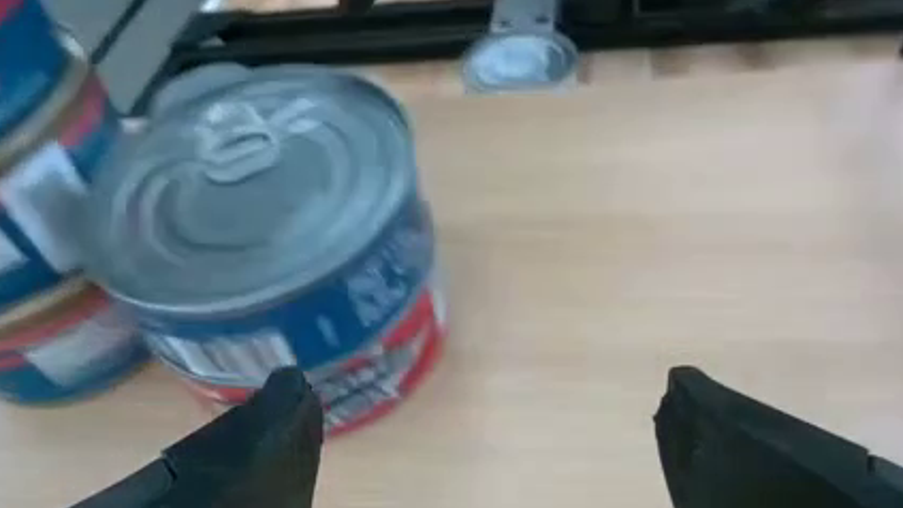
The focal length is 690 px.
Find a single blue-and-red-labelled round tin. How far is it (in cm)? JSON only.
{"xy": [270, 242], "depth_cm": 15.1}
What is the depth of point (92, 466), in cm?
18.9
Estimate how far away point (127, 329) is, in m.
0.19
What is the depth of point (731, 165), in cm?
22.9
